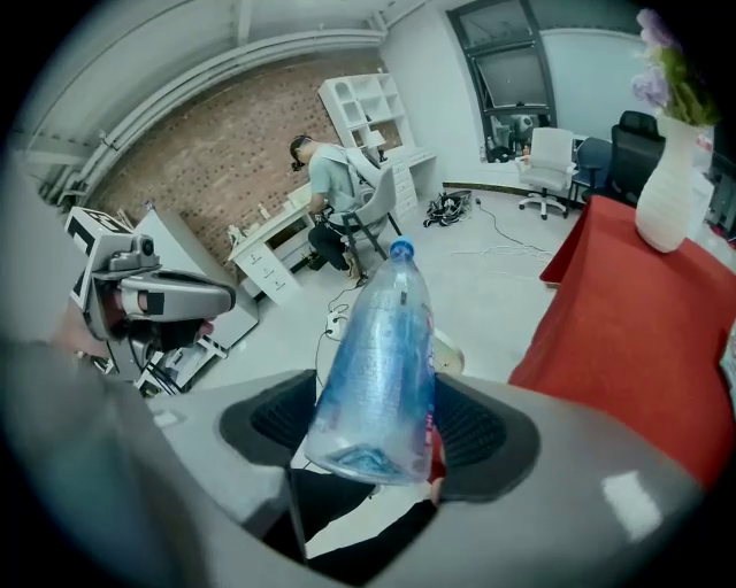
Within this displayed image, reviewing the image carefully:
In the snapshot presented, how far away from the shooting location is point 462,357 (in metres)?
0.316

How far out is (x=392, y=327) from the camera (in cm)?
9.1

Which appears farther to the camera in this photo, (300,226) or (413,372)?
(300,226)

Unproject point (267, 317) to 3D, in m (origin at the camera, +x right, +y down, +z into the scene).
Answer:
(-1.153, 0.309, 1.750)

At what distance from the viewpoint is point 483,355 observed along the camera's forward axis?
78.5cm

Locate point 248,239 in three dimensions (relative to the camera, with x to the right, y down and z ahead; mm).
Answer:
(-1252, -516, 1530)

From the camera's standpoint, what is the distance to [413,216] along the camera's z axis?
2119 mm

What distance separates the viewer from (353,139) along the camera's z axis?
1678mm

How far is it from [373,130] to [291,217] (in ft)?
5.818

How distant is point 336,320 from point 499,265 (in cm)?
130.6

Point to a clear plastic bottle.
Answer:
(376, 361)

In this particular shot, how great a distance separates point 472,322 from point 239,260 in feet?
6.370

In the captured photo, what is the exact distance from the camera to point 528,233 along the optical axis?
3.947 feet

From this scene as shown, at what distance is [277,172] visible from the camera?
165.5 centimetres

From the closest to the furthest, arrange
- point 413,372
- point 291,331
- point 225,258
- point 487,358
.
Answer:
point 413,372 → point 487,358 → point 291,331 → point 225,258

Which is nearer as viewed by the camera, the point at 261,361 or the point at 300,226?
the point at 261,361

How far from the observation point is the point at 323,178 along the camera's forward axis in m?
0.991

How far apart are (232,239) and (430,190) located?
9.098 ft
